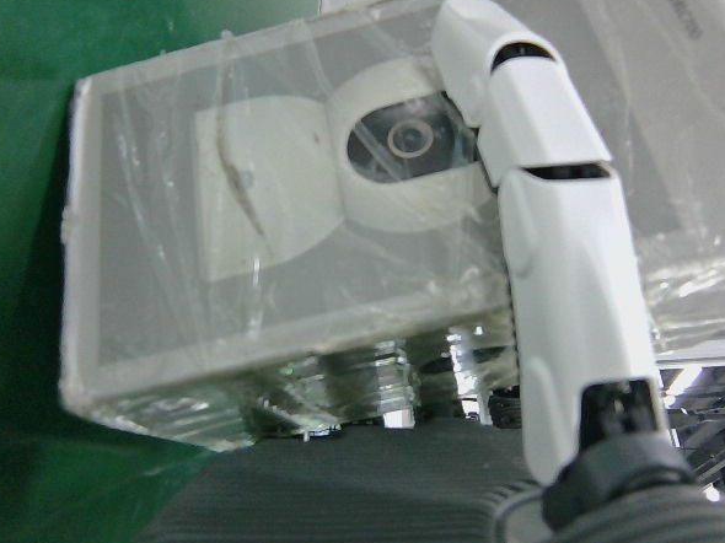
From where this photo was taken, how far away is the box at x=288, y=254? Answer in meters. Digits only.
0.105
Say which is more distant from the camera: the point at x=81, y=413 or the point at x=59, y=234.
point at x=59, y=234
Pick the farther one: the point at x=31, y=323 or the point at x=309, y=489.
point at x=31, y=323
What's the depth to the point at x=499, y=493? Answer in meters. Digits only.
0.102
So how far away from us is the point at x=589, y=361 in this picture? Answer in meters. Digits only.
0.079
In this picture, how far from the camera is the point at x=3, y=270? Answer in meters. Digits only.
0.128
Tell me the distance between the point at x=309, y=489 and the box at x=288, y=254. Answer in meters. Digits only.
0.044
